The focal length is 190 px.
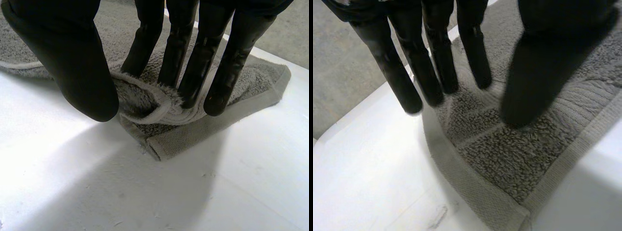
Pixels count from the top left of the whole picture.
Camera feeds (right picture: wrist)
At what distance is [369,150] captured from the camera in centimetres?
27.3

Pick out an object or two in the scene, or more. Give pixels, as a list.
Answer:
- towel (506, 159)

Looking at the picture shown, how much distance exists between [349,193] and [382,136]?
93 mm

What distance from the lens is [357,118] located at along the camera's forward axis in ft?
1.47

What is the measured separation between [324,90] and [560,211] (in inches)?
25.83

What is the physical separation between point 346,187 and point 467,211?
0.19m

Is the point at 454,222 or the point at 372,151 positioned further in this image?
the point at 372,151

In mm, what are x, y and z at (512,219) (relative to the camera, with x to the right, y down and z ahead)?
(24, 55, 100)

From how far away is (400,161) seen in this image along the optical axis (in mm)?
206

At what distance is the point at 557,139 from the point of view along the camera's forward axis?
0.12 m

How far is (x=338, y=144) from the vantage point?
0.38m

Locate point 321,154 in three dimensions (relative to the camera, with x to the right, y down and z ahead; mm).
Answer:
(-321, 82, 410)

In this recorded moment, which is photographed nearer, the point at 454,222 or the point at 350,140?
the point at 454,222

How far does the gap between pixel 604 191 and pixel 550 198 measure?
25 mm

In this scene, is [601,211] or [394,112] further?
[394,112]

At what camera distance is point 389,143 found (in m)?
0.25

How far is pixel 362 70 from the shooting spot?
569 mm

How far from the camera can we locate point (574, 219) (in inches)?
3.51
